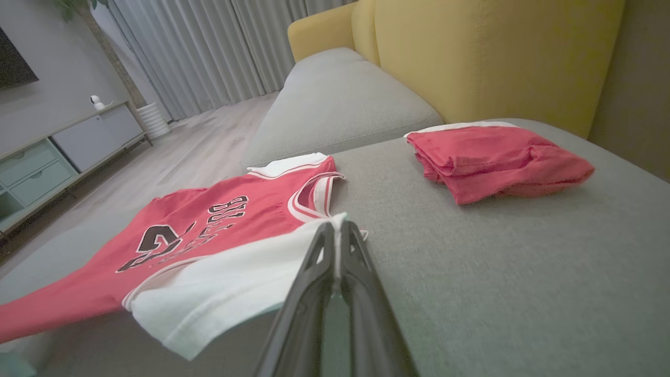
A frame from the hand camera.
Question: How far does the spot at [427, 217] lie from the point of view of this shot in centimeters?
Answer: 27.6 cm

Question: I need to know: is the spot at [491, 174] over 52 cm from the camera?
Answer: No

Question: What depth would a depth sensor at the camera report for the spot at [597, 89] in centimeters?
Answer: 52.2 cm

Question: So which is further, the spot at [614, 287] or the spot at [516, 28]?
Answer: The spot at [516, 28]

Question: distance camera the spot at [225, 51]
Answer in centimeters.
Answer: 322.5 cm

